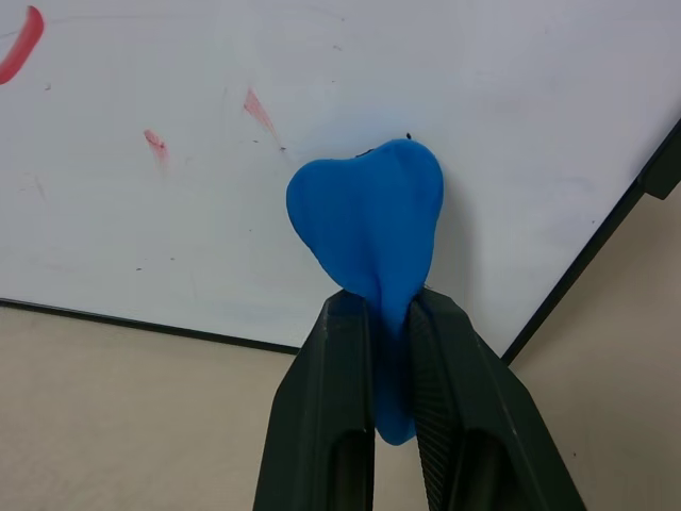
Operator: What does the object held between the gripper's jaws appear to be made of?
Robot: It appears to be made of a soft, pliable material such as rubber or modelling clay.
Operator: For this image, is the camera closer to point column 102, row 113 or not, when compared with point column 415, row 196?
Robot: No.
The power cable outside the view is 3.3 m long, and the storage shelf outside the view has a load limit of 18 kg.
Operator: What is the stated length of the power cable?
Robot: The stated length of the power cable is 3.3 m.
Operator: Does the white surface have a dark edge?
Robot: Yes, it does.
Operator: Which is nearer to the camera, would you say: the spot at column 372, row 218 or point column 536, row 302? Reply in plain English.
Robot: Of the two, the spot at column 372, row 218 and point column 536, row 302, the one nearest the camera is the spot at column 372, row 218.
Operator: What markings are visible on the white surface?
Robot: The white surface bears several red smudges and strokes, along with small dark specks.
